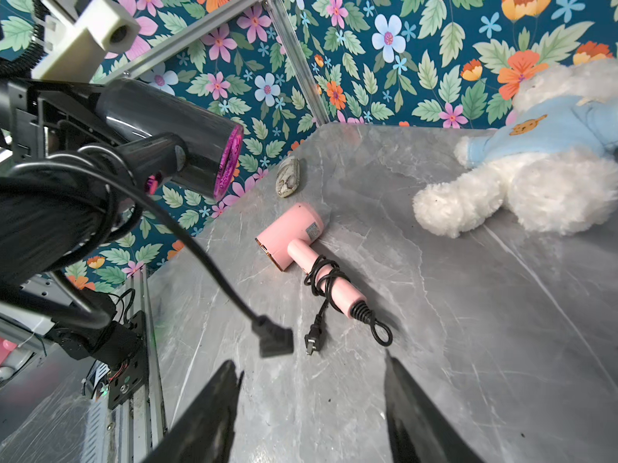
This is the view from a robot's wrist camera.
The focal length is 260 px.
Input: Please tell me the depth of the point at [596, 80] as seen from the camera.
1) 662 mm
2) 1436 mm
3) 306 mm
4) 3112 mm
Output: 3
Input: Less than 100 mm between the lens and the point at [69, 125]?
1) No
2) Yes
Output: 1
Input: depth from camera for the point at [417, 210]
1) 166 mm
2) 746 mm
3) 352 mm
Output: 3
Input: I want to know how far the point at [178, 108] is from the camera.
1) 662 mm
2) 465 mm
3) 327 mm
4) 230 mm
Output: 4
